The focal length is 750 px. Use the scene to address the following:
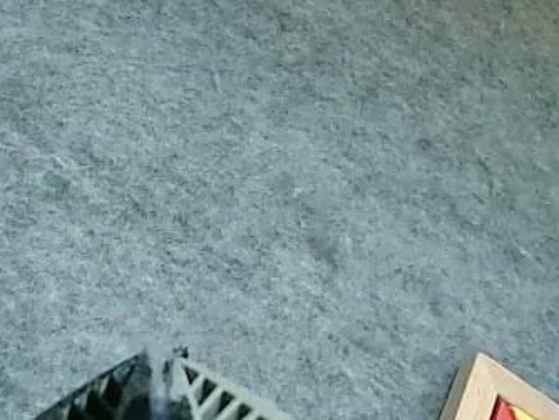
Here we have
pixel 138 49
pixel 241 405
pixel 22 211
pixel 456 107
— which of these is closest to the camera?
pixel 241 405

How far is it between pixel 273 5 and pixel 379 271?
0.355 feet

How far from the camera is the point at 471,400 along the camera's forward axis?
0.689 ft

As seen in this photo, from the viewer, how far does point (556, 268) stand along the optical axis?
0.267m

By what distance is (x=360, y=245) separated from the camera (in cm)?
23.6

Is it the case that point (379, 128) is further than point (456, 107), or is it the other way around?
point (456, 107)

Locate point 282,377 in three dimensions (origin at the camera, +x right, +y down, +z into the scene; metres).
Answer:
(0.001, 0.045, 0.200)

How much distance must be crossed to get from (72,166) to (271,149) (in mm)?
65

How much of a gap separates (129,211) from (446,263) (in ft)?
0.339

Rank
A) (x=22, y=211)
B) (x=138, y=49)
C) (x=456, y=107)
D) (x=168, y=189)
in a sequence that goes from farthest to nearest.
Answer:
(x=456, y=107)
(x=138, y=49)
(x=168, y=189)
(x=22, y=211)

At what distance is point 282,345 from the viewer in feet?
0.673

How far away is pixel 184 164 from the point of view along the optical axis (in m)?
0.224

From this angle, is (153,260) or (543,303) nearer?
(153,260)

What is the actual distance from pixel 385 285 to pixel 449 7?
5.71 inches

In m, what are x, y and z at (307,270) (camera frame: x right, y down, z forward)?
(0.008, 0.018, 0.222)

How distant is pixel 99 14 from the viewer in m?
0.242

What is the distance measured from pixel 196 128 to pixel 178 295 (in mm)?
59

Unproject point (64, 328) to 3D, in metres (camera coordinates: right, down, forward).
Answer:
(-0.053, 0.029, 0.181)

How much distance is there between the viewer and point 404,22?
1.008ft

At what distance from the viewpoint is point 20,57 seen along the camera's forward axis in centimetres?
22.0

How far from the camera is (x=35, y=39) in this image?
226 millimetres

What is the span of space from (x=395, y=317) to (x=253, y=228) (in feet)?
0.163
